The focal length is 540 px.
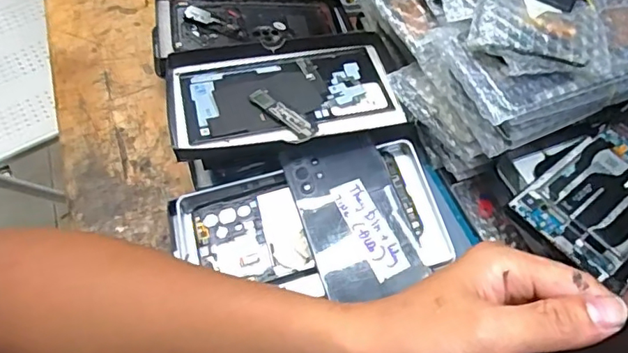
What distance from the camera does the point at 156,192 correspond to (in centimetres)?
42.9

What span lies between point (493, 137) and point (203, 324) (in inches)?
8.47

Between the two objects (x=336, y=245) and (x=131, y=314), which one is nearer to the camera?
(x=131, y=314)

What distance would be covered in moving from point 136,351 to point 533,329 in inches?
8.15

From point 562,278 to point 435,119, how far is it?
159 millimetres

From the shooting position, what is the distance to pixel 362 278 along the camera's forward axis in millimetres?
360

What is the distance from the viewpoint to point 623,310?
250 mm

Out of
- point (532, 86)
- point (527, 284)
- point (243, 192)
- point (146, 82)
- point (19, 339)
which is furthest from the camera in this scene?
point (146, 82)

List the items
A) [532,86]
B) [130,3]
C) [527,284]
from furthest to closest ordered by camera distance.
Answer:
1. [130,3]
2. [532,86]
3. [527,284]

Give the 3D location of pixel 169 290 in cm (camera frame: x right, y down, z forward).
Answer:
(-8.1, 6.3, 30.9)

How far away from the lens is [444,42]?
362 mm

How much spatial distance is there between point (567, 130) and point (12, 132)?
749 mm

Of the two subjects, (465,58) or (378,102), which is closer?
(465,58)

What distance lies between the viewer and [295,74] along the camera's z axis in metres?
0.444

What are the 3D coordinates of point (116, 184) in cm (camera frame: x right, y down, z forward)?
(-15.6, 0.6, 43.0)

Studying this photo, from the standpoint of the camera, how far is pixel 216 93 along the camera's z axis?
1.398ft

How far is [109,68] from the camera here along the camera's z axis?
1.635ft

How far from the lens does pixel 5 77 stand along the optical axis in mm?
855

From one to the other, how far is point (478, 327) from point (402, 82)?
214 mm

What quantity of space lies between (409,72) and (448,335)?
21.9 cm

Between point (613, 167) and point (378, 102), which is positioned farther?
point (378, 102)

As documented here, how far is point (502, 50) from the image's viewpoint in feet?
1.095

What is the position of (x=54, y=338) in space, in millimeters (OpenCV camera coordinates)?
(-144, 89, 307)
